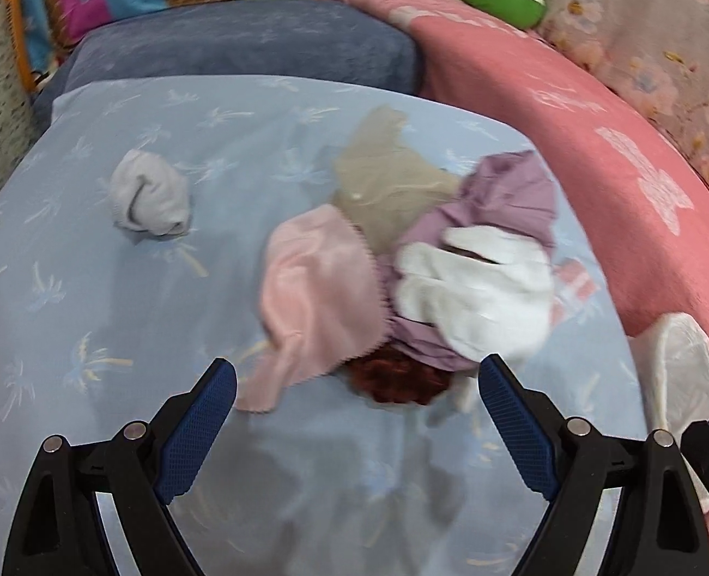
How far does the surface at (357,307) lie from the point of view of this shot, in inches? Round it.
About 6 in
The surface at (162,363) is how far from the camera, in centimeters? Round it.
About 17 cm
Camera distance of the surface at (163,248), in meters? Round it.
About 0.21 m
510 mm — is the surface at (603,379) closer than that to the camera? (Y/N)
Y
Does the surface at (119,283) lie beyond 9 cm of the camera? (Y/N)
Y
